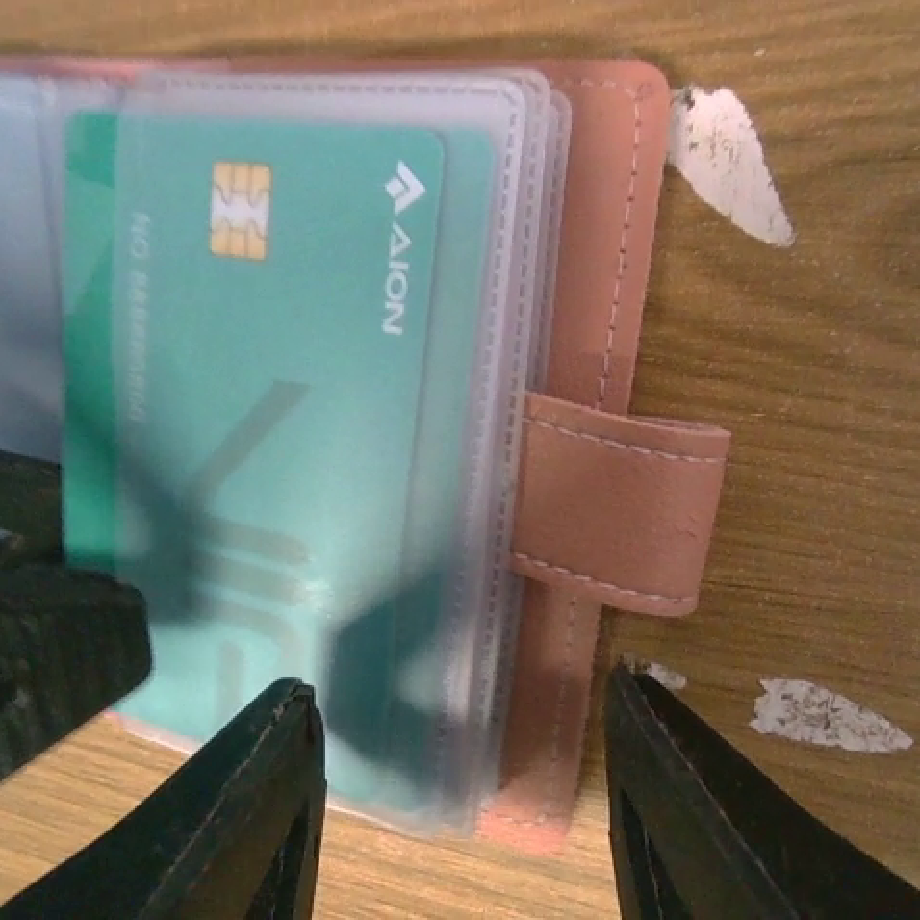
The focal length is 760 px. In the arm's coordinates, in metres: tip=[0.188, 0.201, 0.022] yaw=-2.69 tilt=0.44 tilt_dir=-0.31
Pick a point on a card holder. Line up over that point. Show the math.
Card holder: pixel (605, 476)
Going straight down, the gripper lands at: (464, 720)
Gap right in the image ≈ 0.018 m
Gap up in the image ≈ 0.032 m
Image right, in the arm's axes = (cos(yaw), sin(yaw)) = (cos(-2.69), sin(-2.69)) = (-0.900, -0.436)
Image up, in the arm's axes = (-sin(yaw), cos(yaw)) = (0.436, -0.900)
Move = gap right · image right + gap up · image up = 0.018 · (-0.900, -0.436) + 0.032 · (0.436, -0.900) = (-0.002, -0.037) m
Goal = tip + move = (0.188, 0.201) + (-0.002, -0.037) = (0.186, 0.164) m
Distance to move = √((-0.002)² + (-0.037)²) = 0.037 m
Lined up to begin with (within 0.02 m)? 0.037 ≥ 0.02, so no
